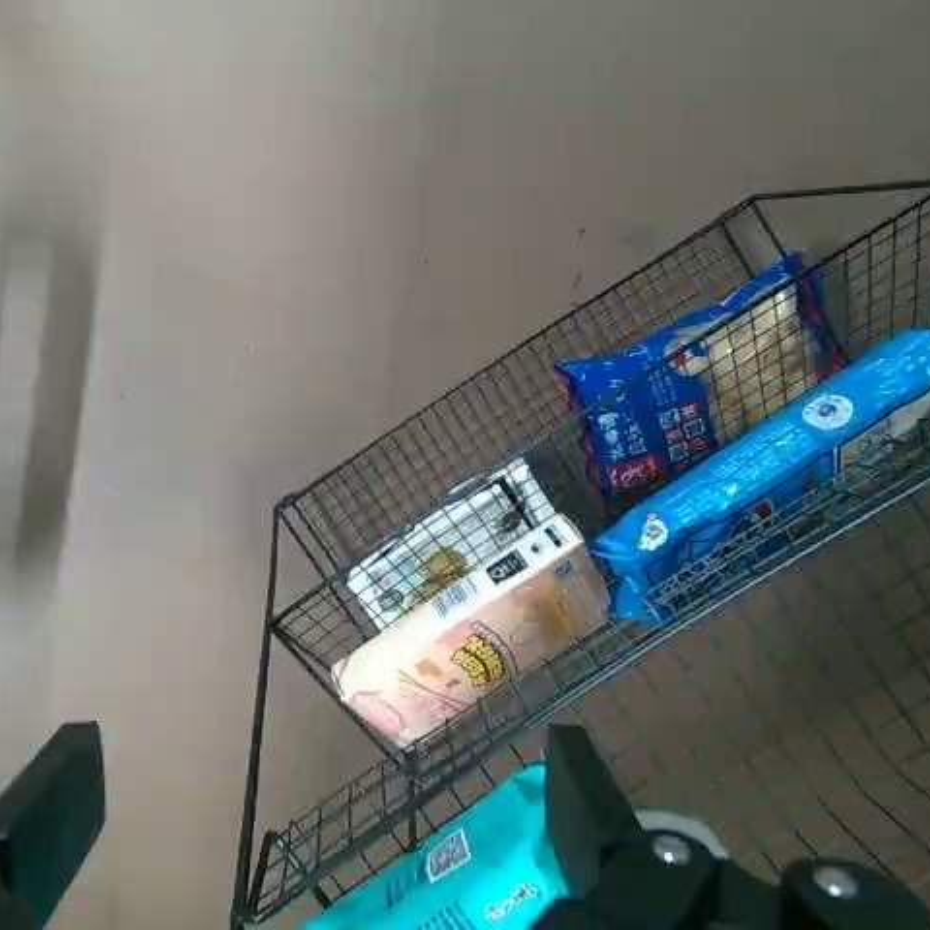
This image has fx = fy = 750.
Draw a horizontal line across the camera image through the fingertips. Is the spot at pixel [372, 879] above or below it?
below
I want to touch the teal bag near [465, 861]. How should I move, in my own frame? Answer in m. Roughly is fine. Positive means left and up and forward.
[-0.04, -0.07, 0.07]
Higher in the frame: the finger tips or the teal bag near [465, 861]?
the finger tips
